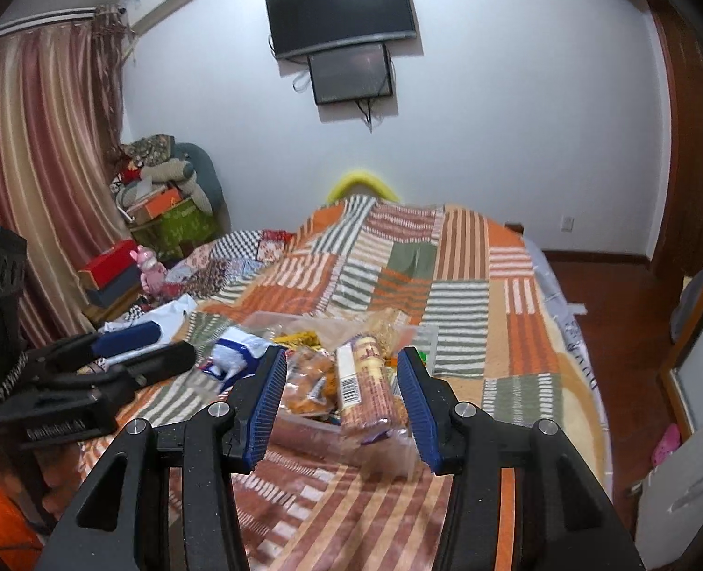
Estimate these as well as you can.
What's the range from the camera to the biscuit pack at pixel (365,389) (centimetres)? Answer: The depth is 22.0 centimetres.
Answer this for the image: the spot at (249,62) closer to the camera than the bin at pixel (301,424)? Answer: Nope
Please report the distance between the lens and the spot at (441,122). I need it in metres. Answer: Its depth is about 1.243 metres.
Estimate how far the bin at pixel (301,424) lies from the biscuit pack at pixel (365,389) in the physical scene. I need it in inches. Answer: 2.6 inches or so.
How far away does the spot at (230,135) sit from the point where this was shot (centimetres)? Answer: About 146.5 centimetres from the camera.
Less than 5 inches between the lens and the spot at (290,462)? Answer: Nope
